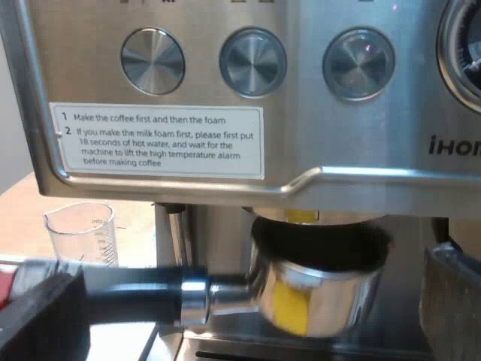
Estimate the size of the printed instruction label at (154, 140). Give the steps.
True size ≈ 7.0 cm
Edge pixels: (58, 138), (263, 143)
Apparent size = √((263 − 58)² + (143 − 138)²) = 205 px
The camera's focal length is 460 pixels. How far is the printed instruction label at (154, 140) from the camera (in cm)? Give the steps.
Depth = focal length × true size / apparent size = 460 × 7.0 / 205 = 15.7 cm
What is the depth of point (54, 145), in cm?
16.0
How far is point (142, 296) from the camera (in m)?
0.210
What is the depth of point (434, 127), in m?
0.139
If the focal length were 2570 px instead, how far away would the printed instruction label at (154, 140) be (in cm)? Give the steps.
Depth = focal length × true size / apparent size = 2570 × 7.0 / 205 = 87.8 cm
